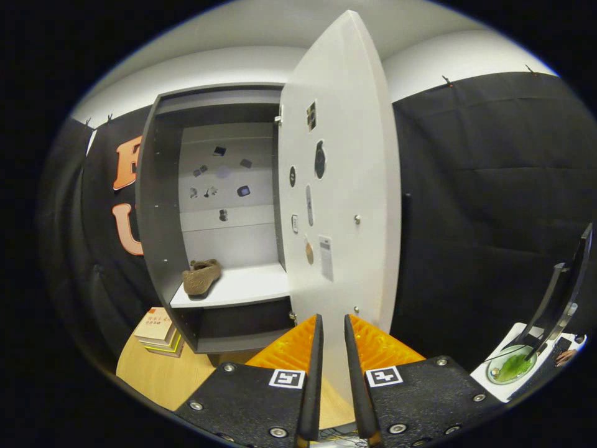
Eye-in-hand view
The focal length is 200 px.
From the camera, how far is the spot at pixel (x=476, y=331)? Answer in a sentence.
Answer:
The z-distance from the camera to the spot at pixel (x=476, y=331) is 51.6 cm.
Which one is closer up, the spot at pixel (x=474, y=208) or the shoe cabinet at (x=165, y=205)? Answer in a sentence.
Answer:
Between the shoe cabinet at (x=165, y=205) and the spot at pixel (x=474, y=208), the nearer to the camera turns out to be the shoe cabinet at (x=165, y=205).
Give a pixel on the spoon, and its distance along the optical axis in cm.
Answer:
I can't tell, because I don't see any spoon.
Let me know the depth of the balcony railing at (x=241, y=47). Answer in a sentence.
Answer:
I don't see the balcony railing anywhere in the frame.
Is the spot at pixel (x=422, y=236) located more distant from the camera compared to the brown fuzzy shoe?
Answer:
yes
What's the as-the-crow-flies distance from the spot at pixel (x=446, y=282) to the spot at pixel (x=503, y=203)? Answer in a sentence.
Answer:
Measured point to point, the spot at pixel (x=446, y=282) and the spot at pixel (x=503, y=203) are 48.7 cm apart.
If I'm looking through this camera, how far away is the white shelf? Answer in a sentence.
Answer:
From the viewpoint of this photo, the white shelf is 51.5 cm away.
